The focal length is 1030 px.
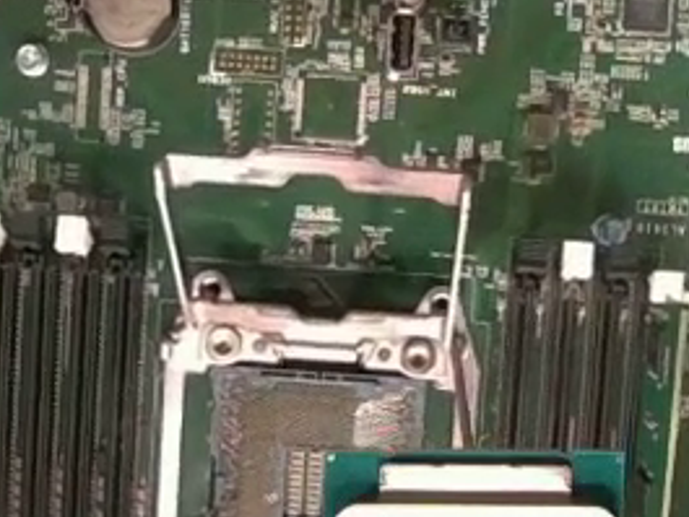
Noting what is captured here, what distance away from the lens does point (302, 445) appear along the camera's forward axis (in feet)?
0.83

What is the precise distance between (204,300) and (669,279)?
0.11 metres

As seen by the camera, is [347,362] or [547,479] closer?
[547,479]

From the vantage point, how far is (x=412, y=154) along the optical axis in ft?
0.82

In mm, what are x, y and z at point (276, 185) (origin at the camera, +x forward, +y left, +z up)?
(254, 16, 18)

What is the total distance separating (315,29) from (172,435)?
10.5 centimetres

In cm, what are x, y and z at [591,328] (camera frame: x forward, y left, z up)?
(24.6, -6.0, -1.7)

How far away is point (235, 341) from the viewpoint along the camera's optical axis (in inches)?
9.83

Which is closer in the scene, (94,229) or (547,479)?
(547,479)

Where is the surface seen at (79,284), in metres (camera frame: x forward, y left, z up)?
(0.253, 0.064, -0.006)

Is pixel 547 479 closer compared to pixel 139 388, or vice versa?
pixel 547 479

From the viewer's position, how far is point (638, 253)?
24.8 cm

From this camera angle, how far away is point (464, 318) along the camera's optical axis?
9.94 inches

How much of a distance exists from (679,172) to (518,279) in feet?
0.16

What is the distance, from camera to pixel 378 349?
25.1 centimetres

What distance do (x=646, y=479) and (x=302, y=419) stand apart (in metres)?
0.09

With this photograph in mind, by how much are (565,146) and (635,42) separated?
0.03m

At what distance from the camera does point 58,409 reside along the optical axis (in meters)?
0.26

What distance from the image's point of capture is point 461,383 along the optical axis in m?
0.25

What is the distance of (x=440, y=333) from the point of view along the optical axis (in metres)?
0.25

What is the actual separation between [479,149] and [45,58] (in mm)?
108
